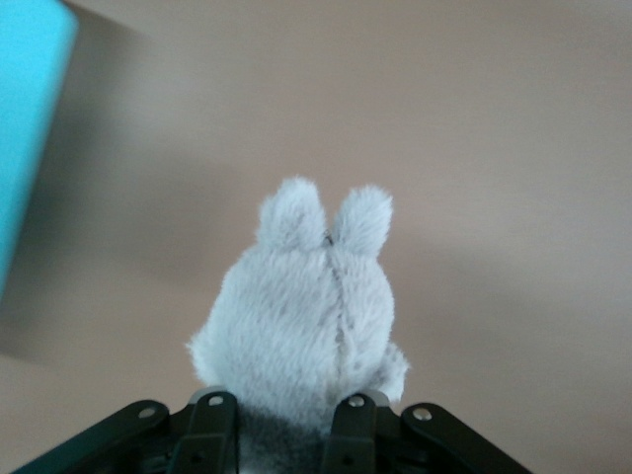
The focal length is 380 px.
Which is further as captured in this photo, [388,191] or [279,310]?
[388,191]

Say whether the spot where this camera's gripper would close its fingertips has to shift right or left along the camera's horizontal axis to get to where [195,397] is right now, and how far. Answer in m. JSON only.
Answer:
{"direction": "left", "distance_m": 0.030}

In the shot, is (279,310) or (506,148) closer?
(279,310)

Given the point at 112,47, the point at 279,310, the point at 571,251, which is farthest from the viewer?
the point at 571,251

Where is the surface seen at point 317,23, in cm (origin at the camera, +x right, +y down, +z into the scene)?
(-0.1, -18.8, 32.8)

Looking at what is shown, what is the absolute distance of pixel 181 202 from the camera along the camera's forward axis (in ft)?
1.15

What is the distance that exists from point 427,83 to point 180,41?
21.8 cm

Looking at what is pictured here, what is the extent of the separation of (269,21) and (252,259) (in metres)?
0.28

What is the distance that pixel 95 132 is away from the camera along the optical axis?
336 mm

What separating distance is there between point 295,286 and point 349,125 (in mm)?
252

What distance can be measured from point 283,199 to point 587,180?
13.86 inches

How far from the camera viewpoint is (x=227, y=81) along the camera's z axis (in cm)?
33.3

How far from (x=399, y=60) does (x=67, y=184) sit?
316mm

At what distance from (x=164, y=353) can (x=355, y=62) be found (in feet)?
1.07

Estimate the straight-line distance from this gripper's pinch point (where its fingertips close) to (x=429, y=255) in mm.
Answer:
238

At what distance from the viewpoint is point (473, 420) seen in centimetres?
39.8

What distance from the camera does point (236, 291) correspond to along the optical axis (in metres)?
0.13

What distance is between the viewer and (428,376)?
0.39 m

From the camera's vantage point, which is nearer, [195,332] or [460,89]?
[460,89]

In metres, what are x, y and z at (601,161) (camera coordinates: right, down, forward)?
(0.266, -0.075, 0.357)

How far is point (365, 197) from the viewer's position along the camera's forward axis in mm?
139

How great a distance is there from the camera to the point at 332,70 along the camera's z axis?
0.34 meters

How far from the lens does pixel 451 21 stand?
0.33 meters

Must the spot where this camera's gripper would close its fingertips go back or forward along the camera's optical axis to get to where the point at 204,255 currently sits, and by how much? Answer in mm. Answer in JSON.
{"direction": "forward", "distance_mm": 195}

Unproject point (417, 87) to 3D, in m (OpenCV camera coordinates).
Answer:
(0.088, -0.137, 0.340)

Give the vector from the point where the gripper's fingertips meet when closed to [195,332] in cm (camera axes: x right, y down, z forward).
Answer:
(-11.0, 2.6, 20.6)

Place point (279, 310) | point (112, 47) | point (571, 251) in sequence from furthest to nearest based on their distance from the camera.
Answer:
point (571, 251), point (112, 47), point (279, 310)
